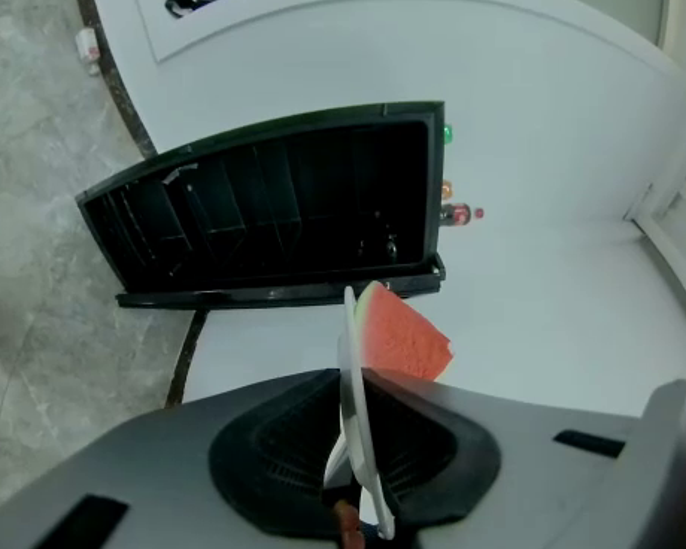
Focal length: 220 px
Prompt: Depth of the spot at pixel (203,336) from the viewer? Answer in m. A rough figure will do. Number only.
Response: 0.97

Prompt: Estimate the distance from the camera to the spot at pixel (361,176). Answer in m. A rough figure will do. Number only.
Response: 0.68

Prompt: What's the z-distance of the spot at pixel (419,419) from the camera? Answer in m. A rough figure will do. Number only.
Response: 0.07

Prompt: Is the spot at pixel (234,212) farther from the camera than the spot at pixel (379,278), or is it the other way around?
Response: spot at pixel (234,212)

Prompt: Seen from the camera, which is farther off, the spot at pixel (495,287) or the spot at pixel (428,193)?
Response: spot at pixel (495,287)

